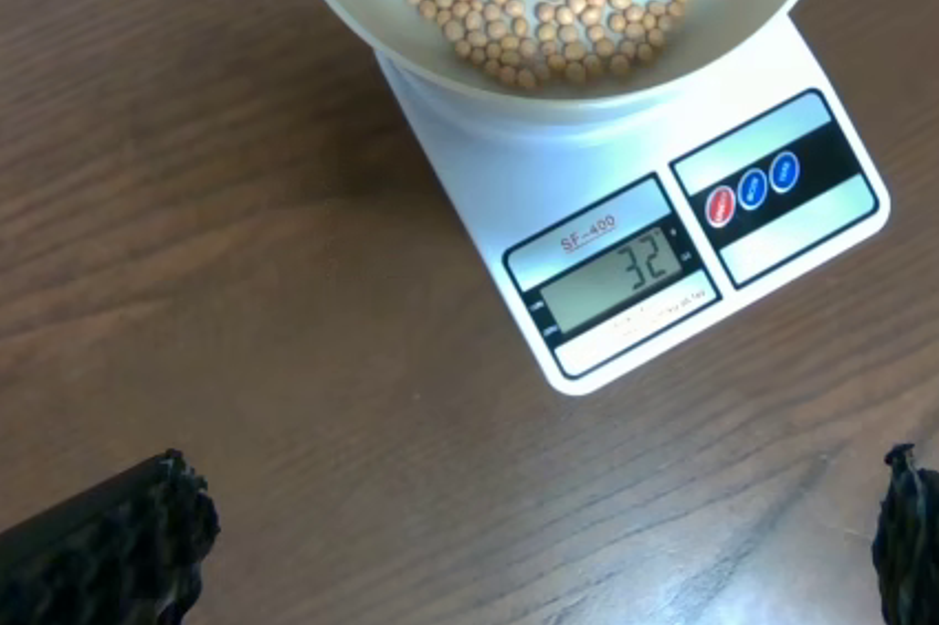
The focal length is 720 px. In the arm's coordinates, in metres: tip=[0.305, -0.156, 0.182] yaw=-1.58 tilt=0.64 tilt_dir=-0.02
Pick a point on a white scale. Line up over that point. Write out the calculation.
White scale: pixel (644, 219)
Going straight down, the gripper lands at: (541, 429)
Gap right in the image ~ 0.038 m
Gap up in the image ~ 0.078 m
Image right, in the arm's axes = (cos(yaw), sin(yaw)) = (cos(-1.58), sin(-1.58)) = (-0.009, -1.000)
Image up, in the arm's axes = (-sin(yaw), cos(yaw)) = (1.000, -0.009)
Move = gap right * image right + gap up * image up = 0.038 * (-0.009, -1.000) + 0.078 * (1.000, -0.009) = (0.078, -0.039) m
New position = tip + move = (0.305, -0.156) + (0.078, -0.039) = (0.383, -0.195) m
Length of the move = sqrt(0.078**2 + (-0.039)**2) = 0.087 m
Lined up before moving (within 0.02 m)? 0.087 >= 0.02, so no
